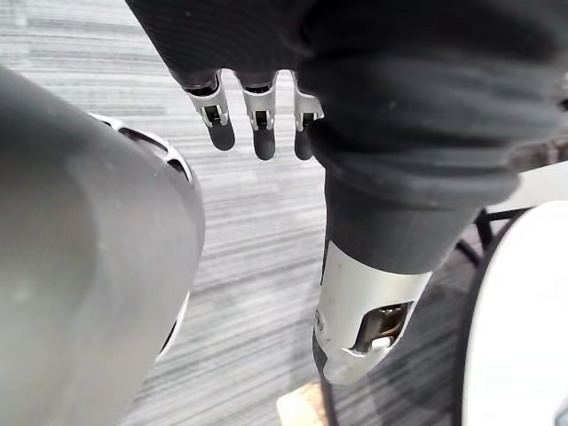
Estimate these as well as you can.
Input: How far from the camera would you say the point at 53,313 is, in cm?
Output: Approximately 8.7 centimeters.
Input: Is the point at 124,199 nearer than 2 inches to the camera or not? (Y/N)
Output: N.
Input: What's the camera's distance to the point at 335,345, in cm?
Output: Approximately 9.7 centimeters.
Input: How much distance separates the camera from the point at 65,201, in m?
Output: Approximately 0.097 meters.
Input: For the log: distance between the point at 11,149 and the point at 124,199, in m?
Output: Approximately 0.043 meters.
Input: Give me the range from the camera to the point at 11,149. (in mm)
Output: Approximately 87 millimeters.
